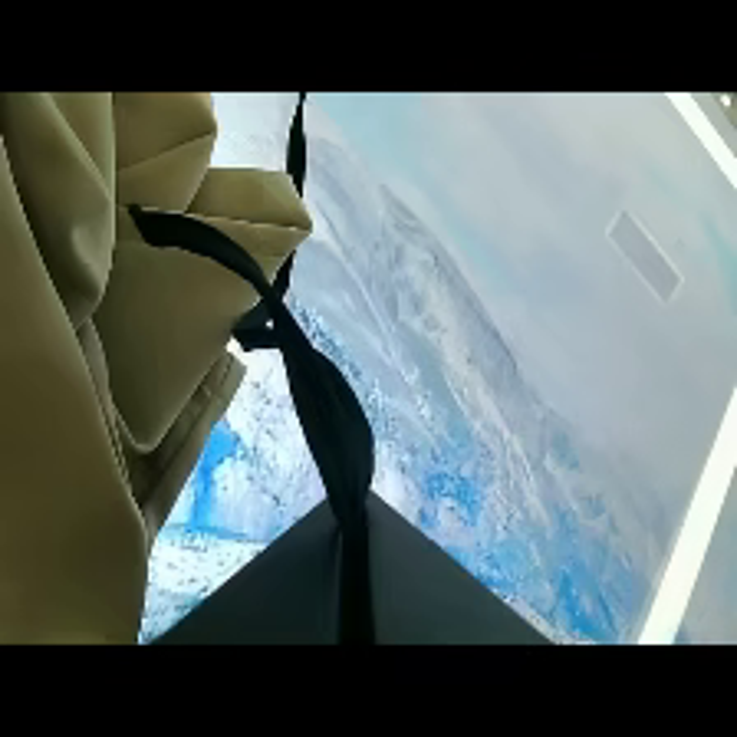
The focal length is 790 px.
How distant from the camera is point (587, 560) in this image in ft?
1.500

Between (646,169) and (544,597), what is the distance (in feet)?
1.083

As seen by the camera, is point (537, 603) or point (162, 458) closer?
point (162, 458)

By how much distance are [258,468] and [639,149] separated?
40.1cm

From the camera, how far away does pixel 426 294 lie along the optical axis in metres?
0.444

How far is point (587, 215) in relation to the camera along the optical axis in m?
0.533

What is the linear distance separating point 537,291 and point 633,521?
6.02 inches

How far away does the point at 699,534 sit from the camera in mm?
511

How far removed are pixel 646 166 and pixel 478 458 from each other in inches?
11.40

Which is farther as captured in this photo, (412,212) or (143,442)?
(412,212)

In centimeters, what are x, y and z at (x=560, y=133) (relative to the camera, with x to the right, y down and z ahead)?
(14.9, -17.1, 54.1)

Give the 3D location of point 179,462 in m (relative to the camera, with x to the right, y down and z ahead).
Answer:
(-0.065, 0.032, 0.314)

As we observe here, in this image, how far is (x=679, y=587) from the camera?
490 mm

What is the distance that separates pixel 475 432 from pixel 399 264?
102 millimetres

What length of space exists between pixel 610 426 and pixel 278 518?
0.241 meters

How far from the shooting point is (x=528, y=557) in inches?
17.14

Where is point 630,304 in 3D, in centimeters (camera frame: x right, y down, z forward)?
(19.3, -5.3, 53.2)

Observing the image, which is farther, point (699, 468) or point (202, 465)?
point (699, 468)

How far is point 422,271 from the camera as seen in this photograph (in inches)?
17.61

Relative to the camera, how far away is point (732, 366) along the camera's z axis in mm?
571

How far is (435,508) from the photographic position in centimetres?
41.3
